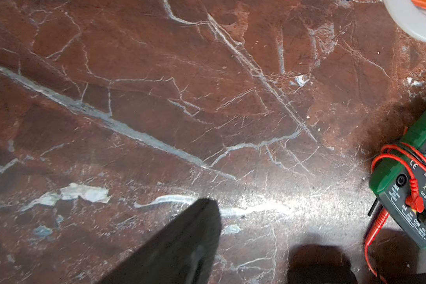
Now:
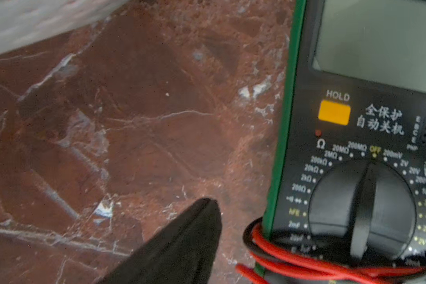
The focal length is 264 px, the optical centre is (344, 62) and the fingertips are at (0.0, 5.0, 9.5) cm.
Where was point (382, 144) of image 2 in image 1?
out of view
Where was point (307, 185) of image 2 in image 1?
out of view
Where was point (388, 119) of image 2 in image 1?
out of view
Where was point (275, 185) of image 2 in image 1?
out of view
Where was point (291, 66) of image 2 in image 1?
out of view
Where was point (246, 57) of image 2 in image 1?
[421, 66]
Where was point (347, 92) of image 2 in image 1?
out of view
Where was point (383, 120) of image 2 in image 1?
out of view
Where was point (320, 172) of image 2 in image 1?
out of view
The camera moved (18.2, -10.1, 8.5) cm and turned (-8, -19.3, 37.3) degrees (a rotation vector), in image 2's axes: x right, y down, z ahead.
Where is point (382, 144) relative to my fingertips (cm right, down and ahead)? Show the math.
Same point in image 1: out of view, so can't triangulate
Depth by eye ≈ 10.7 cm
Right of the camera ≈ 1.5 cm
Down from the camera ≈ 3.1 cm
From the fingertips = (right, down, depth) − fingertips = (1.5, 3.1, 10.7) − (0.0, 5.0, 9.5) = (1.5, -1.9, 1.2) cm
Between the fingers? no
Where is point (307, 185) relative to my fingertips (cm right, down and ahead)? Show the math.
Same point in image 1: out of view, so can't triangulate
Depth by eye ≈ 10.8 cm
Right of the camera ≈ -1.5 cm
Down from the camera ≈ 4.7 cm
From the fingertips = (right, down, depth) − fingertips = (-1.5, 4.7, 10.8) − (0.0, 5.0, 9.5) = (-1.5, -0.3, 1.3) cm
Between the fingers? maybe
